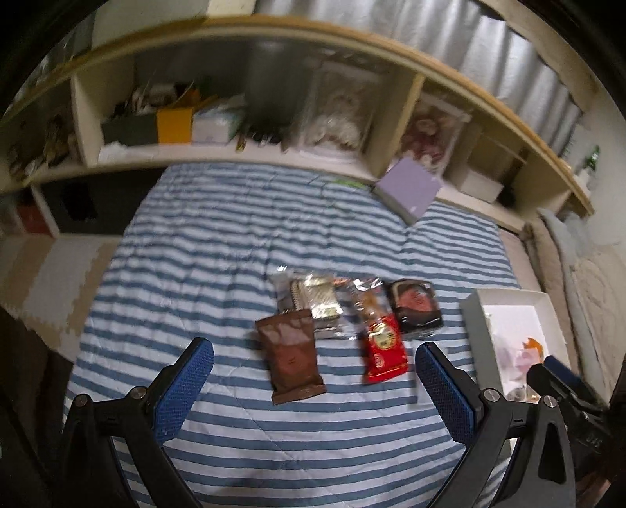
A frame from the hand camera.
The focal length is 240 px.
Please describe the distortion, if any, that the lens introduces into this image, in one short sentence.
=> The image shows wide-angle distortion, with straight edges such as the shelf appearing curved.
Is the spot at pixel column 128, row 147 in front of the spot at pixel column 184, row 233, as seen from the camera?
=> Nope
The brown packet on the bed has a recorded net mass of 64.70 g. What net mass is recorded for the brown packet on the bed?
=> The recorded net mass of the brown packet is 64.70 g.
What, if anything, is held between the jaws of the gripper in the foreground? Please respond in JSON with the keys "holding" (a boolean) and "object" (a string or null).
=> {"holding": false, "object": null}
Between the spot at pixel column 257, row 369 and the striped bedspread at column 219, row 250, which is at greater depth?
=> striped bedspread at column 219, row 250
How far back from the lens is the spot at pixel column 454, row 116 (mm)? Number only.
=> 392
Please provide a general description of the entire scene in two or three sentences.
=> A bed with a blue and white striped cover has several packaged items grouped on it, including a brown packet and a red one, with an open white box to the right. A wooden shelf unit holding boxes and other assorted items runs behind the bed. Black gripper parts with blue pads are visible in the foreground.
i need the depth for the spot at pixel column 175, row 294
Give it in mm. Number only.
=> 248
